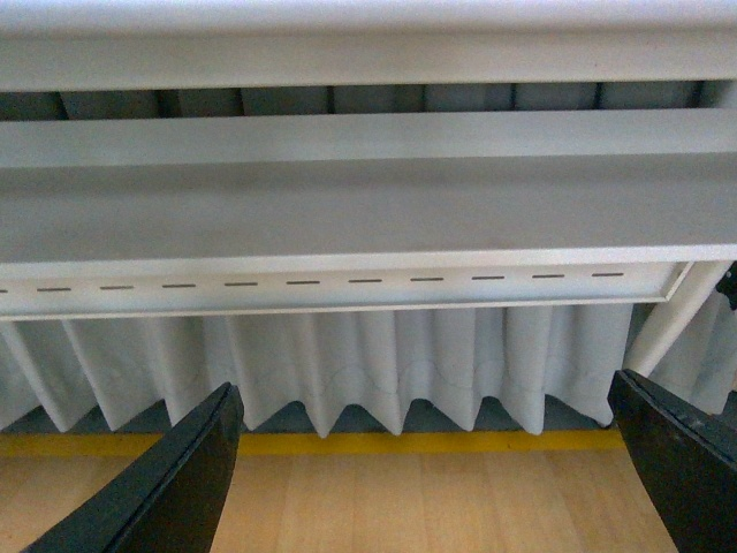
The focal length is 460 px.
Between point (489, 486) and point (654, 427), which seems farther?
point (489, 486)

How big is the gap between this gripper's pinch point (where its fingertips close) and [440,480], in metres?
0.763

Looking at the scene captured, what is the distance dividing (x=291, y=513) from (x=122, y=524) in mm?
762

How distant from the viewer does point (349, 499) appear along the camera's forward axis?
0.765 meters

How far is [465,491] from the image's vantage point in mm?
772

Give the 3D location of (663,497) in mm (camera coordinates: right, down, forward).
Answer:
(54, 39, 83)

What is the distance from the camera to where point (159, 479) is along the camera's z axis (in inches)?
2.76

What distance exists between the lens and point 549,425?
85.7 cm

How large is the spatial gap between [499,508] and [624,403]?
2.505ft

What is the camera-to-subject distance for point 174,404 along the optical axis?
31.45 inches

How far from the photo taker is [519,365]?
32.47 inches

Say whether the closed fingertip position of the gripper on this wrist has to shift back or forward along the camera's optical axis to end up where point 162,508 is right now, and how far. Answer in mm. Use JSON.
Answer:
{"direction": "back", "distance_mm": 31}

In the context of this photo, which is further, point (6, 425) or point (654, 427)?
point (6, 425)

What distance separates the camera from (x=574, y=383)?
32.53 inches

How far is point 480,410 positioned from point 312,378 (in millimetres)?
327

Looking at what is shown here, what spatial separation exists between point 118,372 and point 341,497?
469mm

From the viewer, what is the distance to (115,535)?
6.0cm

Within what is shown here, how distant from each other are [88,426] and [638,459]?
1.020m

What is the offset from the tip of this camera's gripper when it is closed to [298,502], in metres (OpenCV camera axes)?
(-0.123, 0.340, 0.648)

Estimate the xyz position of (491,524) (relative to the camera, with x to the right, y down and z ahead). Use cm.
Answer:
(19.7, 39.2, 73.4)

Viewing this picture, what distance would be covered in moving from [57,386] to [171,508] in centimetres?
94.5

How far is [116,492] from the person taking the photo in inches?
2.66

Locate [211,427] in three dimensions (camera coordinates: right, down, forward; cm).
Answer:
(-2.9, 2.7, 8.3)

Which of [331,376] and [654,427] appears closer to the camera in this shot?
[654,427]

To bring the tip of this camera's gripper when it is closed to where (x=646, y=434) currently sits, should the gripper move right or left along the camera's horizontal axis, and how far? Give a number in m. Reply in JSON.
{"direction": "right", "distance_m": 0.045}
